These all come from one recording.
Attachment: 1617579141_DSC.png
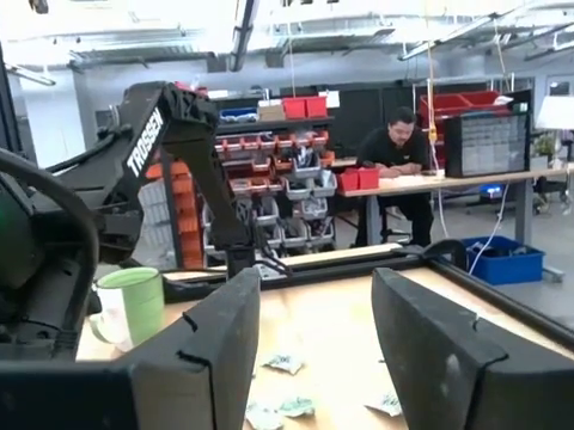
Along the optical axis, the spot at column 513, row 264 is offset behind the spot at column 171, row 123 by 2.15 m.
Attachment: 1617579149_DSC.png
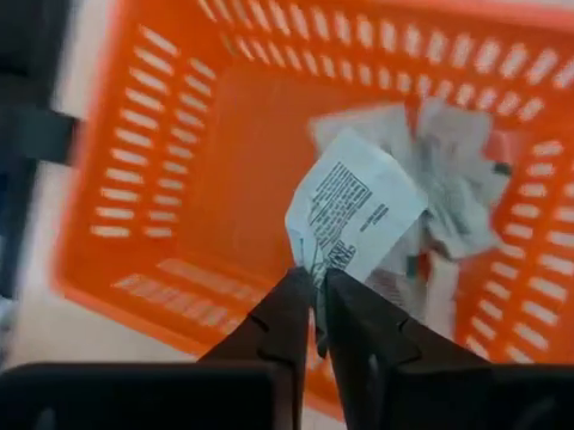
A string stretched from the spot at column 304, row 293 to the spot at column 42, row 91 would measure 0.19 m.
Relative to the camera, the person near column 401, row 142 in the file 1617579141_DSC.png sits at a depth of 2.61 m.
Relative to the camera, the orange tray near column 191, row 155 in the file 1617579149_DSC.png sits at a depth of 0.17 m.
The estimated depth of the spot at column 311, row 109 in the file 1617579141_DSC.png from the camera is 2.40 m.
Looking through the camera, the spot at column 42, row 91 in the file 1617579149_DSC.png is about 0.19 m away.
